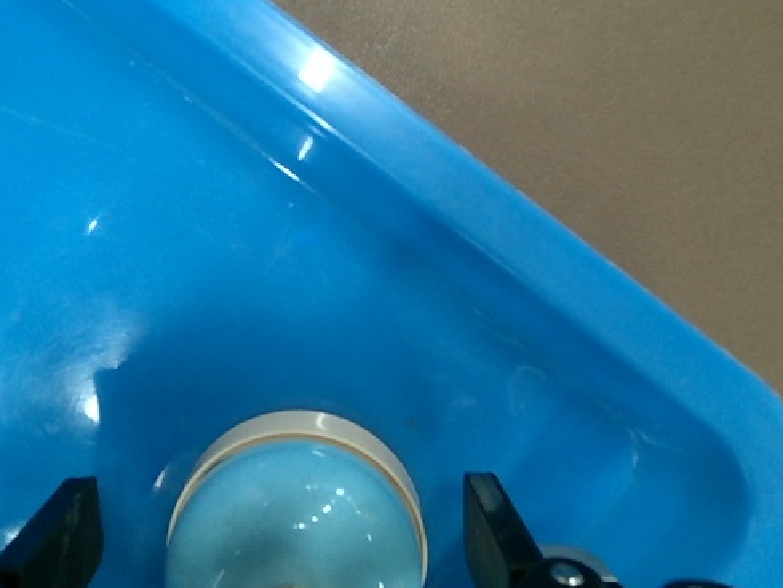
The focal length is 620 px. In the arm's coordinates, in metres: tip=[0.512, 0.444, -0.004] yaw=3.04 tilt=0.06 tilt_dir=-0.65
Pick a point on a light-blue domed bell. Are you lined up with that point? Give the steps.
Light-blue domed bell: pixel (293, 534)
Where the gripper would land: (280, 486)
Error right in the image ≈ 0.007 m
Error up in the image ≈ 0.004 m
Image right, in the arm's axes = (cos(yaw), sin(yaw)) = (cos(3.04), sin(3.04)) = (-0.995, 0.101)
Image up, in the arm's axes = (-sin(yaw), cos(yaw)) = (-0.101, -0.995)
Move = error right * image right + error up * image up = 0.007 * (-0.995, 0.101) + 0.004 * (-0.101, -0.995) = (-0.007, -0.003) m
Target = tip + move = (0.512, 0.444) + (-0.007, -0.003) = (0.505, 0.441) m
Length of the move = sqrt((-0.007)^2 + (-0.003)^2) = 0.008 m
Lined up (within 0.02 m)? 0.008 < 0.02, so yes
